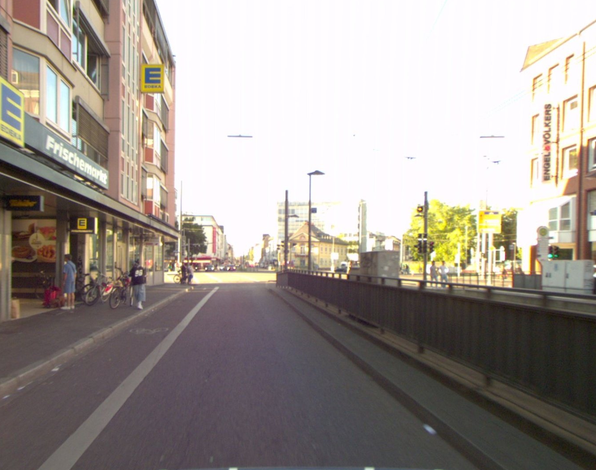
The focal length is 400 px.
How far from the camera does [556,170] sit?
32.2 meters

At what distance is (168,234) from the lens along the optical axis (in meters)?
23.9

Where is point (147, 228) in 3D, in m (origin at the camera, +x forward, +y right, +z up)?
(18.21, -7.31, 0.32)

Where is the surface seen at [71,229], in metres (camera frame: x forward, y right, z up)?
(11.42, -7.06, 0.18)

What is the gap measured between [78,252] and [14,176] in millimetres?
6498

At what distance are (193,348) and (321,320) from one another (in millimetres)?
3788

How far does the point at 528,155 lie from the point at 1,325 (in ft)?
121

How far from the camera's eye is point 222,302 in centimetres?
1597

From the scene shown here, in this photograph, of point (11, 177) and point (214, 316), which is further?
point (214, 316)

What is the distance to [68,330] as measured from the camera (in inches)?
334

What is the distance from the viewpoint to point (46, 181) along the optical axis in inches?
318

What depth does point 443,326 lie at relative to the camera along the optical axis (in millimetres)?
4881

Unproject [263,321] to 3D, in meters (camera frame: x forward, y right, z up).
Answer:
(11.03, -1.09, -2.43)

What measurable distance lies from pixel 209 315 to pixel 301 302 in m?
3.43

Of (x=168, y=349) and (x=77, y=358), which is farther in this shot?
(x=168, y=349)

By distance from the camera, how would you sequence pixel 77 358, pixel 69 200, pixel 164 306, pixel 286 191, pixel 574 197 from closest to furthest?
pixel 77 358, pixel 69 200, pixel 164 306, pixel 286 191, pixel 574 197

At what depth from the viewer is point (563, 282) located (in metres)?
17.6

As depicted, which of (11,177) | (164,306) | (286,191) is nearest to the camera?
(11,177)

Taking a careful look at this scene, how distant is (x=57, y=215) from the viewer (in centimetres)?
1132

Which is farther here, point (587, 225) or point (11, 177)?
point (587, 225)

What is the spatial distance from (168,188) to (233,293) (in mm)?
11671

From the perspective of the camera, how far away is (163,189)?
85.6ft

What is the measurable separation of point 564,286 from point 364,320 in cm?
1315
